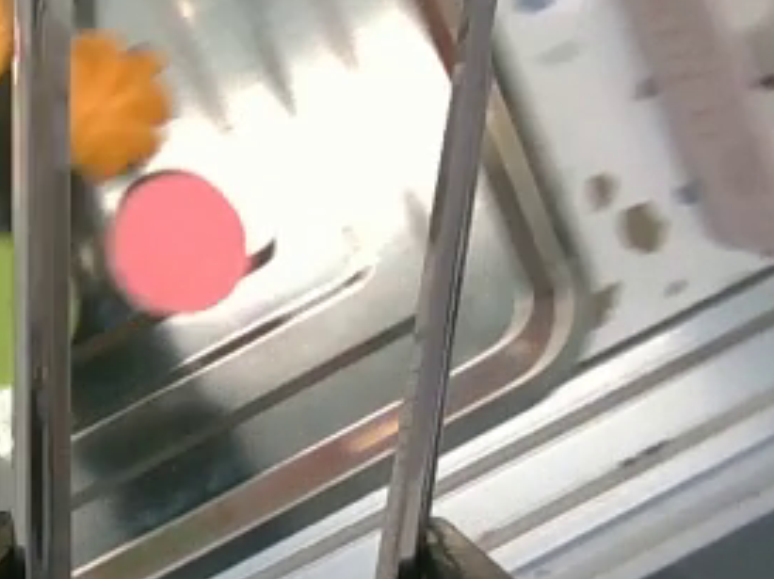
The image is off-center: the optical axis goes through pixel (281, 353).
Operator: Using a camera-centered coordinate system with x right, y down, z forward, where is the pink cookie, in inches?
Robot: (-1.2, -1.3, 13.2)
